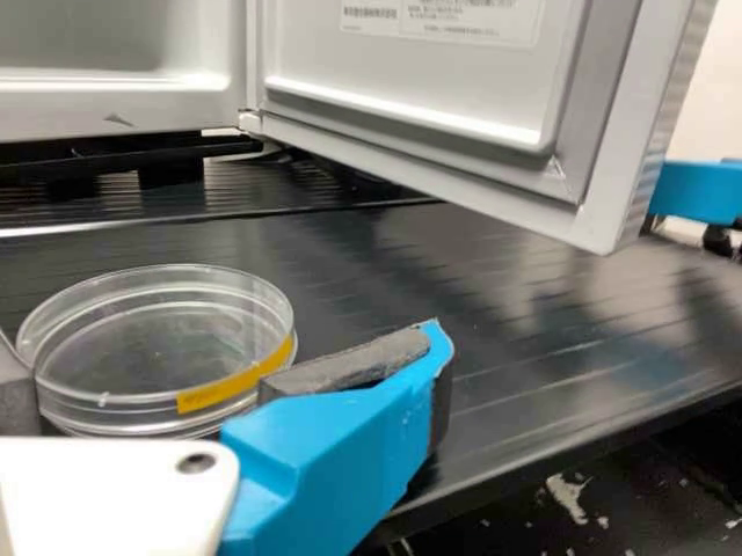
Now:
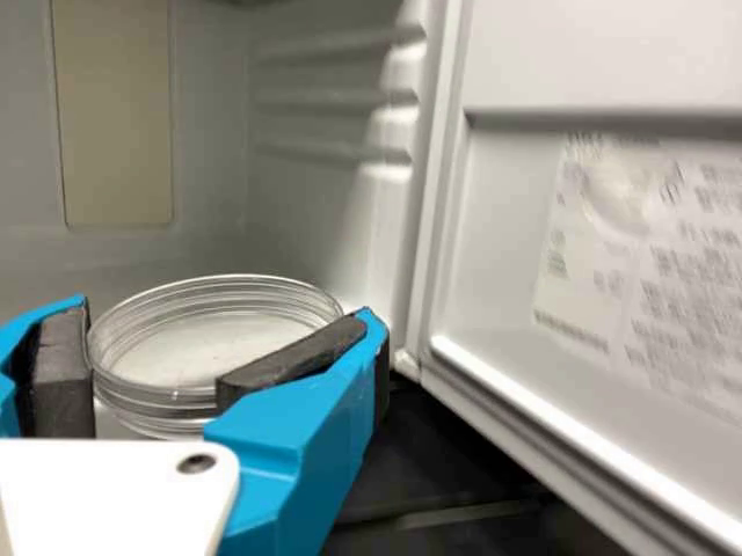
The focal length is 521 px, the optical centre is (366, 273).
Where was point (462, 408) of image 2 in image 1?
[295, 135]
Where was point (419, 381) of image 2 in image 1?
[260, 132]
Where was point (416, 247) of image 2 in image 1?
out of view
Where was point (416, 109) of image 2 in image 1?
out of view
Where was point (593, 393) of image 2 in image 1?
[388, 63]
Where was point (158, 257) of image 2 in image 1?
out of view
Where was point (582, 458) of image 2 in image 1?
[382, 123]
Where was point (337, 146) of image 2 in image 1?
out of view
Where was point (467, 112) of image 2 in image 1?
out of view
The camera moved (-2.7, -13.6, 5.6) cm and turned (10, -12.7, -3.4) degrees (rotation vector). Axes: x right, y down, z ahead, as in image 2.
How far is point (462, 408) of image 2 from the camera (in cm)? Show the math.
In image 1: (295, 135)
Lens distortion: small
With the camera's turn undone = (295, 135) rotated by (-10, 12.7, 3.4) degrees = (417, 229)
Parallax in y = 229 − 408 = -179 px
Pixels from centre = 229 − 273 = -44 px
Depth = (focal length × move down − pixels from centre × move ahead) / parallax = (521 × (-13.6) − (-44) × 5.6) / (-179) = (-7085.6 − (-246.4)) / (-179) = -6839.2 / (-179) = 38.2 cm
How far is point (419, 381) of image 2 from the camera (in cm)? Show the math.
In image 1: (260, 132)
Lens distortion: small
With the camera's turn undone = (260, 132) rotated by (-10, 12.7, 3.4) degrees = (384, 226)
Parallax in y = 226 − 381 = -155 px
Pixels from centre = 226 − 273 = -47 px
Depth = (focal length × move down − pixels from centre × move ahead) / parallax = (521 × (-13.6) − (-47) × 5.6) / (-155) = (-7085.6 − (-263.2)) / (-155) = -6822.4 / (-155) = 44.0 cm
